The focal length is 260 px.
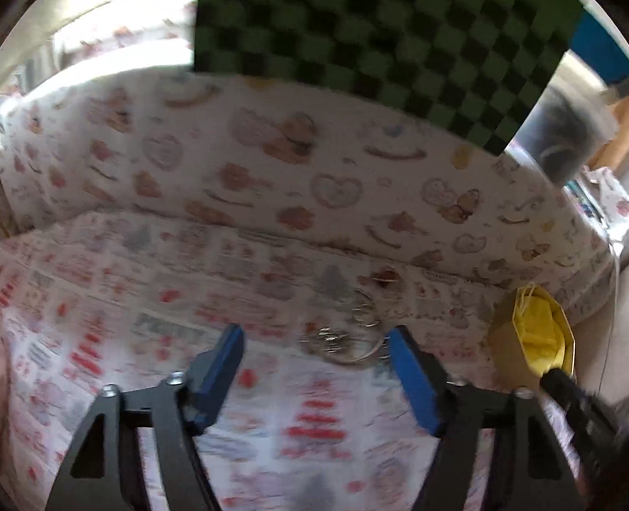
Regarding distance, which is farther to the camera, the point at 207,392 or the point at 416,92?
the point at 416,92

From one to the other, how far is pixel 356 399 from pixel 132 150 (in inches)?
9.72

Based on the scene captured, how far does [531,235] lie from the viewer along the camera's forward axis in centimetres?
17.9

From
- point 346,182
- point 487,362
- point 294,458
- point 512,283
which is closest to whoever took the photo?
point 294,458

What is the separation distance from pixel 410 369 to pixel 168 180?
7.93 inches

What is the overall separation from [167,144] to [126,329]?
13.4 centimetres

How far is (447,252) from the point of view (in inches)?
8.48

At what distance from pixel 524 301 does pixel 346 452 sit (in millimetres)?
222

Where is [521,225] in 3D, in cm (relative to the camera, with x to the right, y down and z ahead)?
(18.7, -2.9, 17.3)

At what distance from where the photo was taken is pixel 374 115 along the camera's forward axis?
0.13 metres

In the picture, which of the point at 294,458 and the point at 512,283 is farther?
the point at 512,283

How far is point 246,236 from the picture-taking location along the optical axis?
0.21 metres

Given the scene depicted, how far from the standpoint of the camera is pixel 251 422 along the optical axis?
12.9 centimetres

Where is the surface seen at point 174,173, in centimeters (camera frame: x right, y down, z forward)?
(-10.6, -6.2, 16.5)

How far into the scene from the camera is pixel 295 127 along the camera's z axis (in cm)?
13.7

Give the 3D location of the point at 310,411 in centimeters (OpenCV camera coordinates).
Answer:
(-0.2, 10.1, 14.3)

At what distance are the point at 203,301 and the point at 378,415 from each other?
0.15 meters

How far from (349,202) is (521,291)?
0.21 metres

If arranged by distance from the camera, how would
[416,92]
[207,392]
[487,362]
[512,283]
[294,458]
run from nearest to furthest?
[207,392] < [416,92] < [294,458] < [487,362] < [512,283]

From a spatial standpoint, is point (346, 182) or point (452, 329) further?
point (452, 329)

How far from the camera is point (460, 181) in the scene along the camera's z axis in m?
0.15

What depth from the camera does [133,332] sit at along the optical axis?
13.8 centimetres

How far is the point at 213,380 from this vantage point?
0.07 metres
